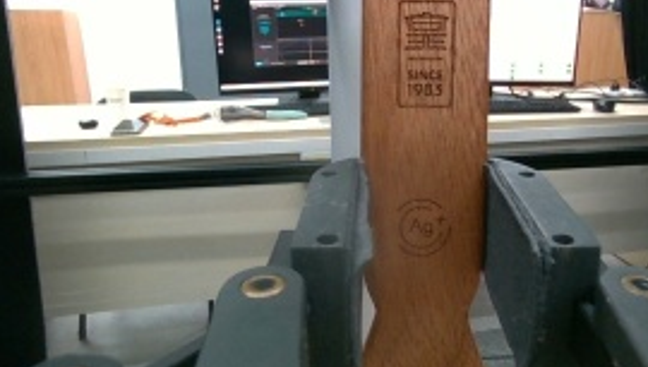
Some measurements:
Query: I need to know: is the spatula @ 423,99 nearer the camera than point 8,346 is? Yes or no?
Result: Yes
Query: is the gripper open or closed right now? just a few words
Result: closed on a wooden object
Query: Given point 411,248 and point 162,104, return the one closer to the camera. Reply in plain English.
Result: I'd say point 411,248.
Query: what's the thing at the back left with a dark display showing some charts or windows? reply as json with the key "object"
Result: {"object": "computer monitor"}
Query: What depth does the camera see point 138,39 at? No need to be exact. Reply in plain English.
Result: 403 cm, roughly.
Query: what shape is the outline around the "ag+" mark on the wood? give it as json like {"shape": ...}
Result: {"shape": "circle"}
